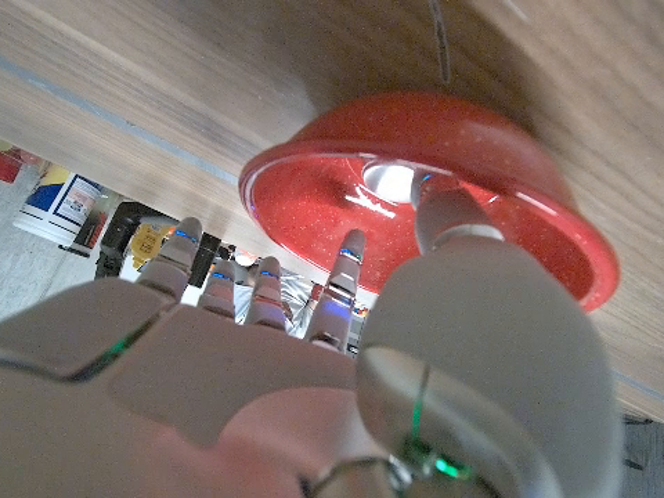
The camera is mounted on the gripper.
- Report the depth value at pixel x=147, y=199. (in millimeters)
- The z-distance from the camera to pixel x=147, y=199 is 433 mm.
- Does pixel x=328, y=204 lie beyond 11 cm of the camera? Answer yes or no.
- Yes.
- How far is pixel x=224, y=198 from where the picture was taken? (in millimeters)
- The camera sees pixel x=224, y=198 at a depth of 319 mm.
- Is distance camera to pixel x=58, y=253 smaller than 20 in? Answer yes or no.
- No.
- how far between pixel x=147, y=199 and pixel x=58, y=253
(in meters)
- From pixel x=147, y=199 to pixel x=58, y=253 it is 1.133 m.
